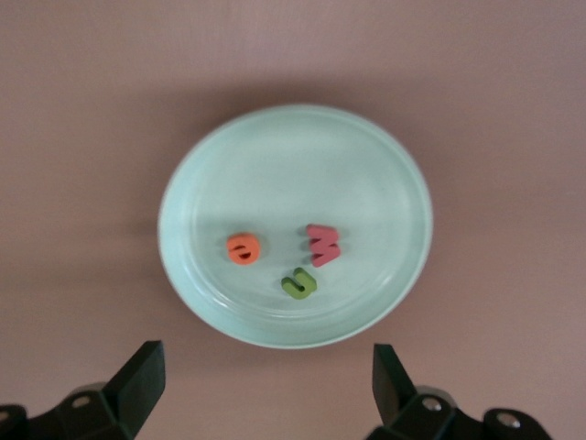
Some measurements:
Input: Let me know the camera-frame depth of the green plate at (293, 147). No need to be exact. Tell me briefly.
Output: Around 10 inches.
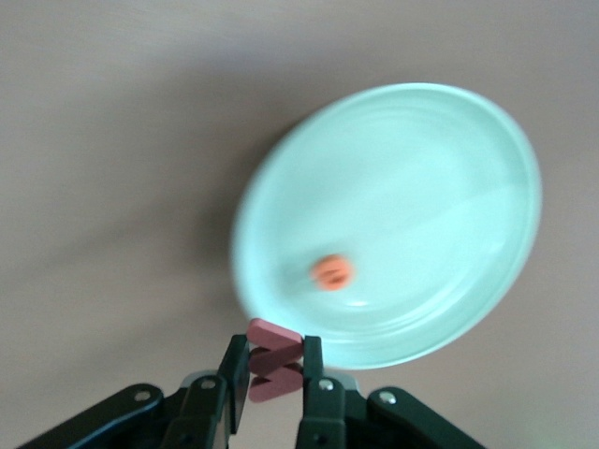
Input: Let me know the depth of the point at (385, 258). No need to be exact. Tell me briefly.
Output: Around 10 inches.
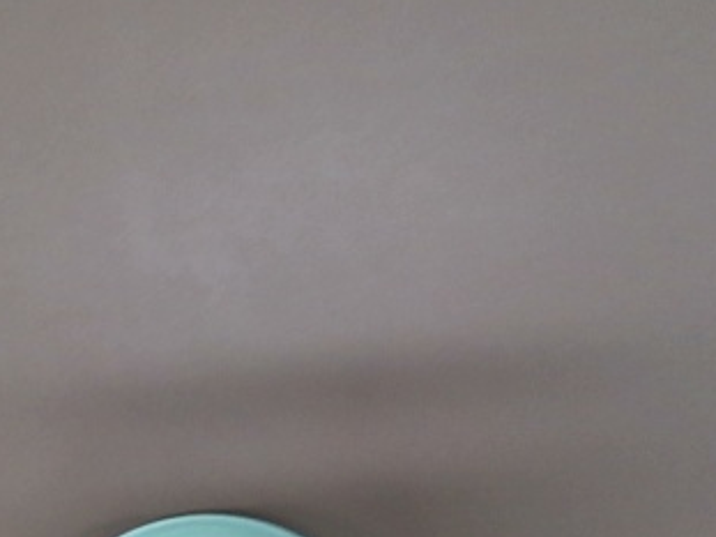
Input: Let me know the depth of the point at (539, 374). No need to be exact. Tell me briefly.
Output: Around 19 inches.
